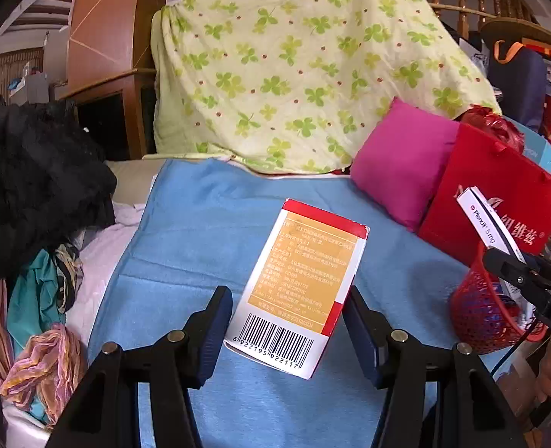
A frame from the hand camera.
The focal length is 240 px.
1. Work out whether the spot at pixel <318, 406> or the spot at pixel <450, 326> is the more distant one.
The spot at pixel <450, 326>.
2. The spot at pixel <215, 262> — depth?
464 millimetres.
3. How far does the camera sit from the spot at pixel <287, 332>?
95 millimetres.
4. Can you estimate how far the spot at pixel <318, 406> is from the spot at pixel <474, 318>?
294 millimetres.
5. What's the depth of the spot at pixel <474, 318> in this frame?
262 millimetres.
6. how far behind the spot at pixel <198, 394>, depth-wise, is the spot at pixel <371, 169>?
439 millimetres.
